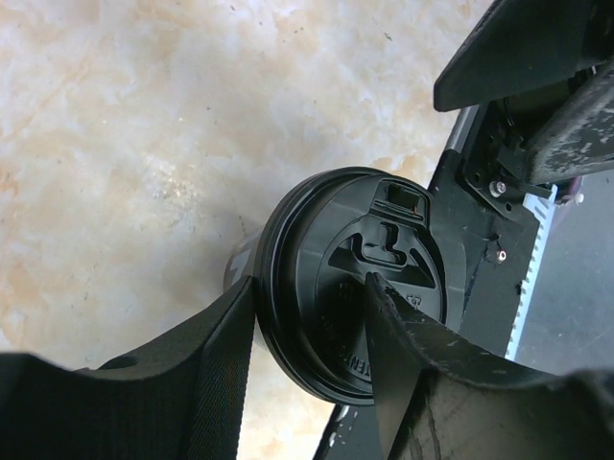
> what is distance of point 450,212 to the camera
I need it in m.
0.313
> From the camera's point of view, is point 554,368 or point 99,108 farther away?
point 554,368
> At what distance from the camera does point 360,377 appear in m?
0.136
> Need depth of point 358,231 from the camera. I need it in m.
0.146
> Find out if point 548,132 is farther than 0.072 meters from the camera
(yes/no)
Yes.
